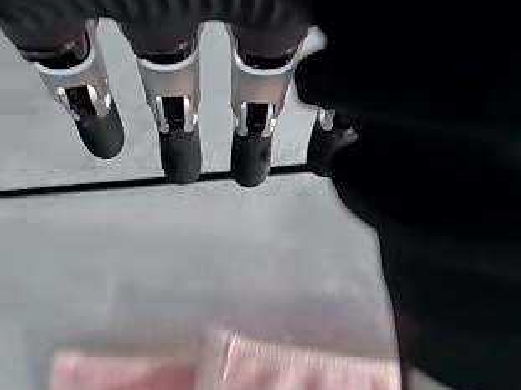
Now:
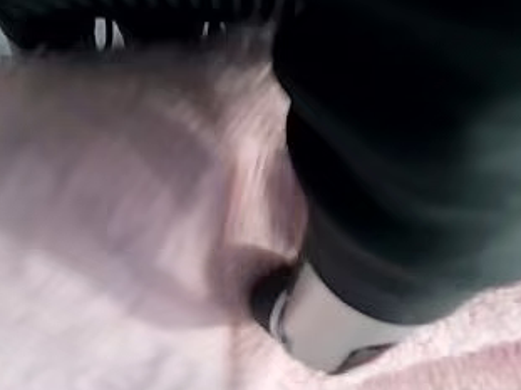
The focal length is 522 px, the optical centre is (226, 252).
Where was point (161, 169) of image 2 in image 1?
out of view
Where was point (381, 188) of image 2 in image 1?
on the gripper
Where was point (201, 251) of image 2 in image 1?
out of view
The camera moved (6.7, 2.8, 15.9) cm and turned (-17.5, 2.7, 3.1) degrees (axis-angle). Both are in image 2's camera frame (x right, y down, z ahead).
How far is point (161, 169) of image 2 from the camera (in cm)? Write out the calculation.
Same point in image 1: out of view, so can't triangulate
Estimated depth ≈ 14.7 cm
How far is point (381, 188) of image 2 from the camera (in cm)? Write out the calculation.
Same point in image 1: it moves with the camera, so can't triangulate
Estimated depth ≈ 6.9 cm
